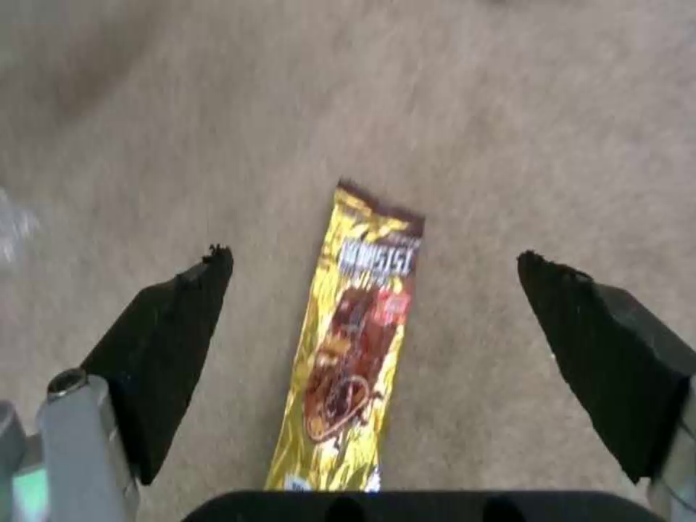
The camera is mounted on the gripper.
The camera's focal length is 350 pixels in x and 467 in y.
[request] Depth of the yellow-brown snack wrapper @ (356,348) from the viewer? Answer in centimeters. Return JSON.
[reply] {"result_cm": 24.5}
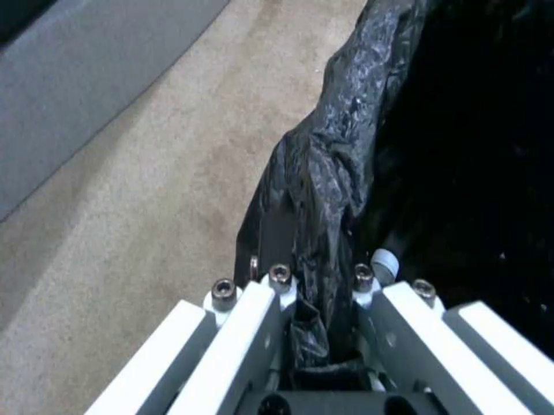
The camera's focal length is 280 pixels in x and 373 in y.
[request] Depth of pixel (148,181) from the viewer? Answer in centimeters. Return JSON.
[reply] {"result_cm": 50.4}
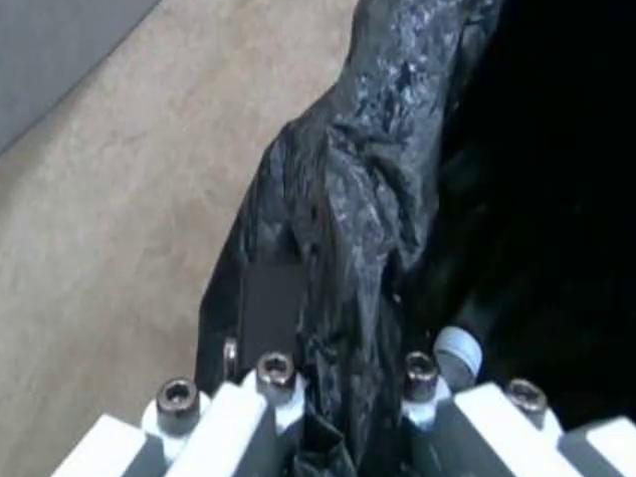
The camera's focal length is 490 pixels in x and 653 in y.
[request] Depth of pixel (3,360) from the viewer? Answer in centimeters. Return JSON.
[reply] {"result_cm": 42.8}
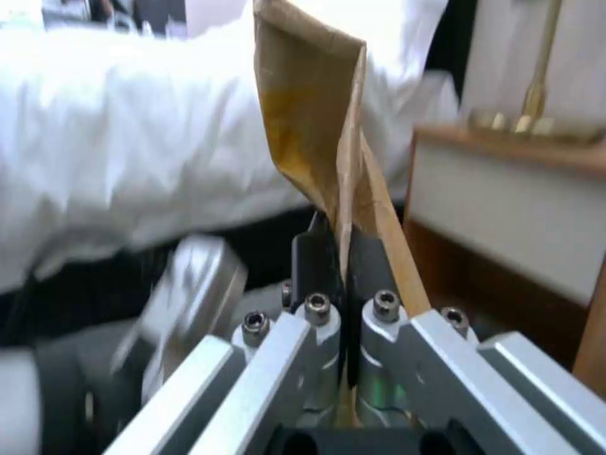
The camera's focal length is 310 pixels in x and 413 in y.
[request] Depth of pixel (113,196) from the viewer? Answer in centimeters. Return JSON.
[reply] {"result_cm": 45.5}
